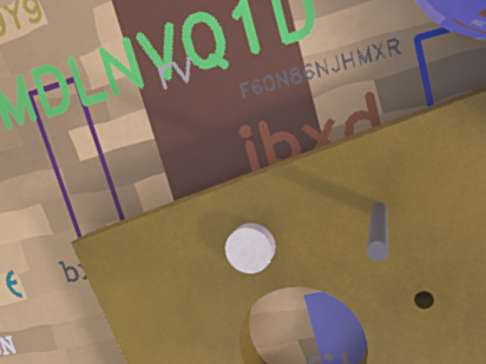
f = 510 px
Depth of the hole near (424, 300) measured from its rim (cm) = 1.0
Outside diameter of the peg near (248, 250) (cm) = 1.8
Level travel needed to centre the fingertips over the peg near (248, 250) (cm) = 3.0
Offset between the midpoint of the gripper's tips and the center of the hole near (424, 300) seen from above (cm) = 4.1
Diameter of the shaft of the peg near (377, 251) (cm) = 0.6
